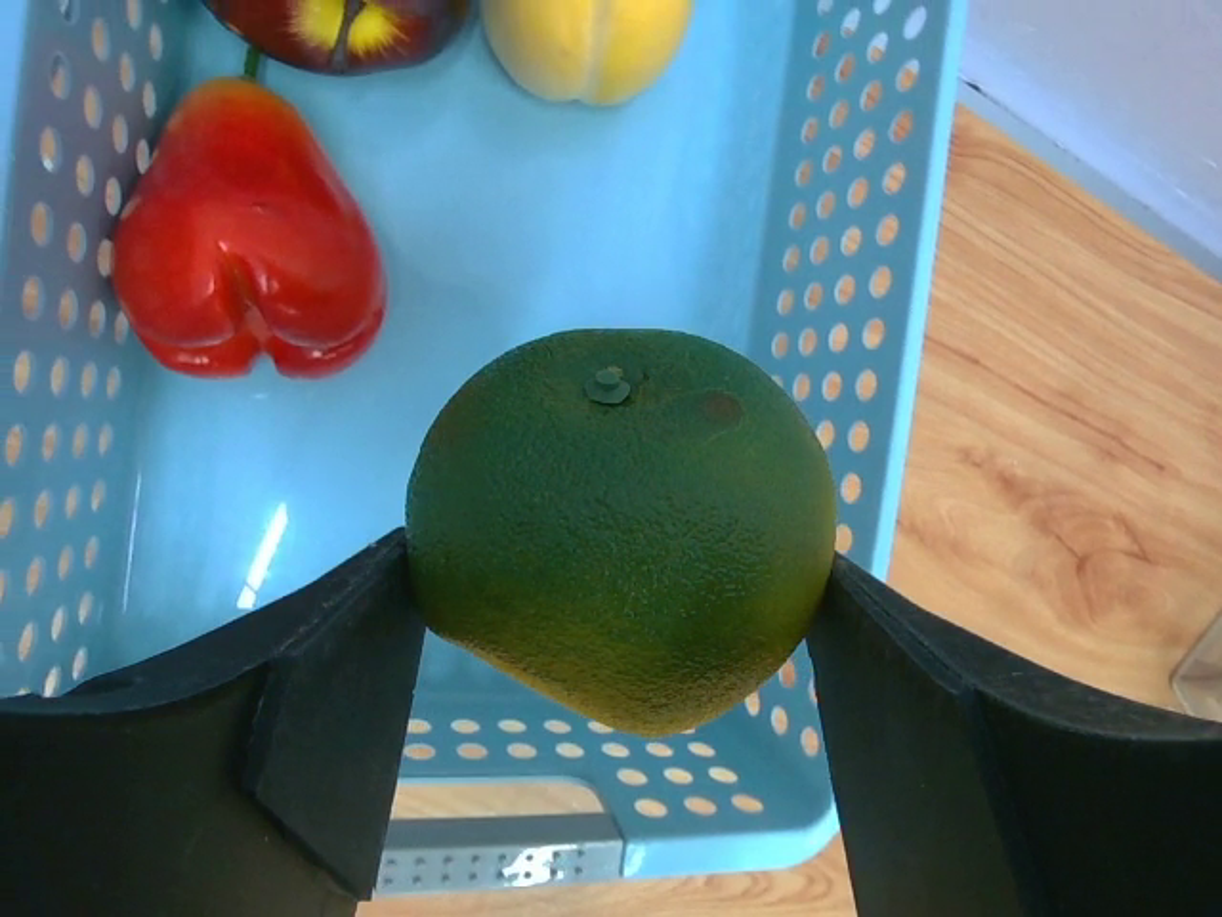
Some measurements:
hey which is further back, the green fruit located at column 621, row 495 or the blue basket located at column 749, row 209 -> blue basket
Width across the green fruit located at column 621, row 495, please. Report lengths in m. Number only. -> 0.068
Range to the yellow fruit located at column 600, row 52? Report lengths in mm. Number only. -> 206
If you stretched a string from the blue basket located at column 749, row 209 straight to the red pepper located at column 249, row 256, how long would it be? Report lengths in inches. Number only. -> 6.8
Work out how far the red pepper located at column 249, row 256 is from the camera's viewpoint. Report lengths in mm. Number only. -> 169
